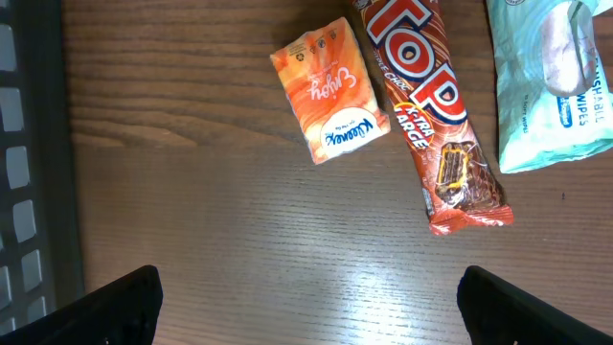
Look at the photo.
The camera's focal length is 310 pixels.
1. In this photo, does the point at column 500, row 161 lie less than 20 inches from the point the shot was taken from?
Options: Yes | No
Yes
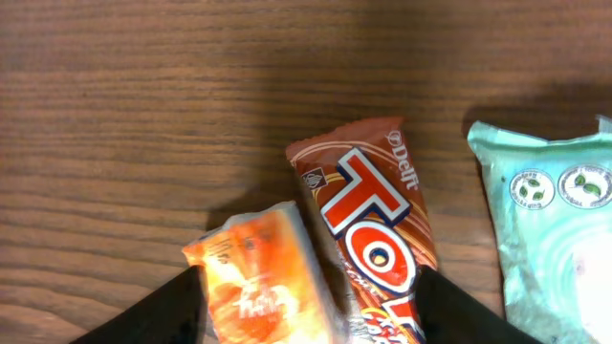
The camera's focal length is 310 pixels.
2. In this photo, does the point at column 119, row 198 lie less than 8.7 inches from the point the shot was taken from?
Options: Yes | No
Yes
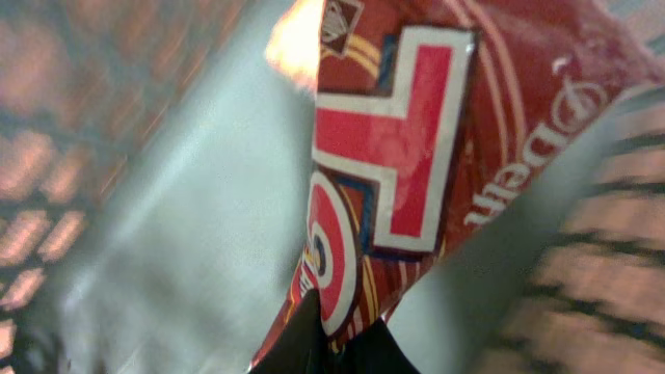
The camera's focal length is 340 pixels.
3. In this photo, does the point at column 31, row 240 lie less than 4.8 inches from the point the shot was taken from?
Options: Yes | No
No
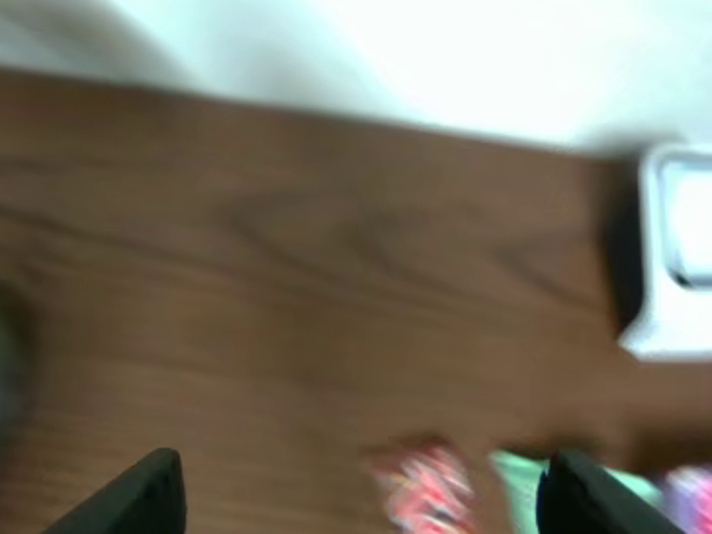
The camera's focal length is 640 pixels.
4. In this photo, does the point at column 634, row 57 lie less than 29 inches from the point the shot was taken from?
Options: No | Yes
Yes
